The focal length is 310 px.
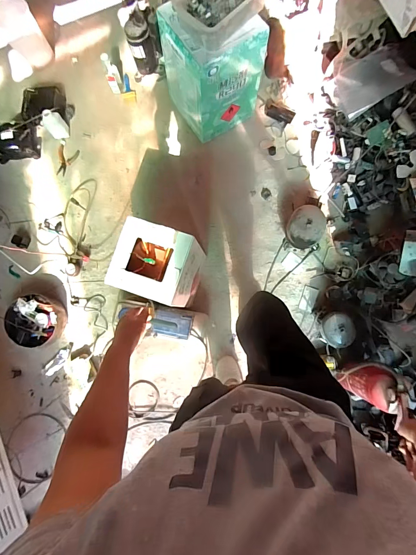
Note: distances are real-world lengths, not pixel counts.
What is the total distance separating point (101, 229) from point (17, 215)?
43.7 centimetres

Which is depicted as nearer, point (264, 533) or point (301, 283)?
point (264, 533)

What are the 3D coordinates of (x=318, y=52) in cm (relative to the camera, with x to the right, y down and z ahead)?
(48.8, -99.7, 137.1)

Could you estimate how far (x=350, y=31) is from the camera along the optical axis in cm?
130.6

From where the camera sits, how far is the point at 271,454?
0.861ft

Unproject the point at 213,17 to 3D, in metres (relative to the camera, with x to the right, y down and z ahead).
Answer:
(0.019, -0.890, 1.062)

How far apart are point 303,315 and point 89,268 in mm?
1024

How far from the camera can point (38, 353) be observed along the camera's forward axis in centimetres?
141.7

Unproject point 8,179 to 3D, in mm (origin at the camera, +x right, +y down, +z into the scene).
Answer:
(-1013, -498, 1567)

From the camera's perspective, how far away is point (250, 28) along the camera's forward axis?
1115mm

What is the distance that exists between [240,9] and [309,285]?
1073 millimetres

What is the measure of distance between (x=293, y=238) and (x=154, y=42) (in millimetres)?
1124

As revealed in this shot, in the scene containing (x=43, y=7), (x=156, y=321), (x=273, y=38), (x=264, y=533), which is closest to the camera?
(x=264, y=533)

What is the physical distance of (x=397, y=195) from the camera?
1.32 m

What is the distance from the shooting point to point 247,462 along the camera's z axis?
0.26 meters

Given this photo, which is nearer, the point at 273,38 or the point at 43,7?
the point at 273,38

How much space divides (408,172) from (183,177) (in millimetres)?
973

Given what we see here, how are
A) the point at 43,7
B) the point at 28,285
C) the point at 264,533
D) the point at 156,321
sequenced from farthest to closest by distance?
the point at 43,7
the point at 28,285
the point at 156,321
the point at 264,533

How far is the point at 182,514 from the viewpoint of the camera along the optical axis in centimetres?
21.6

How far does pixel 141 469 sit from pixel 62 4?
2.28 meters

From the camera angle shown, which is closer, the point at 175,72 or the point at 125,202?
the point at 175,72

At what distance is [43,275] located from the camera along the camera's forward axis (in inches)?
57.82

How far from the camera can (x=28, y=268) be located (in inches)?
56.98
